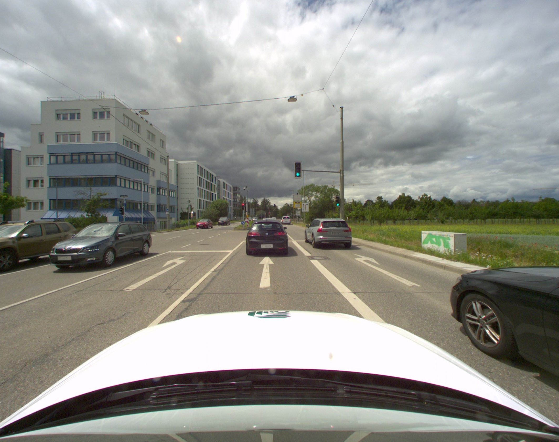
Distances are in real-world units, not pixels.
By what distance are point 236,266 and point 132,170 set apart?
43.7 metres

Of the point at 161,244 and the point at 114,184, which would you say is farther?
the point at 114,184

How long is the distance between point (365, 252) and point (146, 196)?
47.2 meters

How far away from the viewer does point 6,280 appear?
6254mm

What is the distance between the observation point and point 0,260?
7768 millimetres

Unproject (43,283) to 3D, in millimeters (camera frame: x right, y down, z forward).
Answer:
(-5740, 1511, 5899)

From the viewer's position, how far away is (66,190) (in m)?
38.4

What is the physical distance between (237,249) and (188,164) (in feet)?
234

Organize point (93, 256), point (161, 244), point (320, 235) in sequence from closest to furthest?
point (93, 256) < point (320, 235) < point (161, 244)

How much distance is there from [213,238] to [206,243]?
11.6ft

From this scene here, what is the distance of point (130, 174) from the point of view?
4219 centimetres

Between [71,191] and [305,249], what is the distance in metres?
43.3

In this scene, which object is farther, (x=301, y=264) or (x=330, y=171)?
(x=330, y=171)

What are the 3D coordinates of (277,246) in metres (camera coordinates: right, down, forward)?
(-0.08, 0.95, 9.80)

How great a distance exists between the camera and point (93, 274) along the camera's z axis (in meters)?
6.92

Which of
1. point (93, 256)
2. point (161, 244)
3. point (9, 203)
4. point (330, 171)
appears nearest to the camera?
point (93, 256)

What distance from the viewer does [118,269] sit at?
24.2ft

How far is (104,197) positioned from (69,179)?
6.56 metres

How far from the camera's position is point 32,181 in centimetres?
3933

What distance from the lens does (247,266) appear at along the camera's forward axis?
7941mm

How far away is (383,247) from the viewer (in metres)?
11.6

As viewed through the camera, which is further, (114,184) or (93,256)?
(114,184)

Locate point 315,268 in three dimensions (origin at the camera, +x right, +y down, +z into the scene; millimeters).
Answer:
(1035, 1374, 7604)
